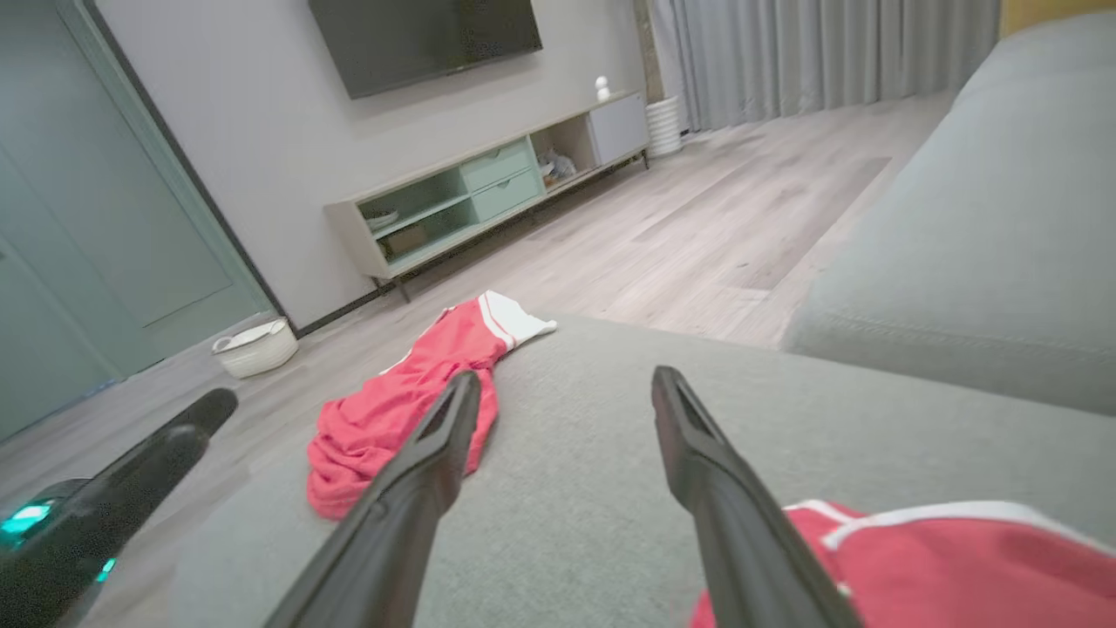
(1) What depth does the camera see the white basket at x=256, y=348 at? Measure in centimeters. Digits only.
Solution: 181.3
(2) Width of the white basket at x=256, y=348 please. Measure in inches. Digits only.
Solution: 8.1
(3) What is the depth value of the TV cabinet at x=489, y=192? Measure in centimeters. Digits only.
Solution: 221.8
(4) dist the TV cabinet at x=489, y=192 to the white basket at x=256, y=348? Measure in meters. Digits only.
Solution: 1.296
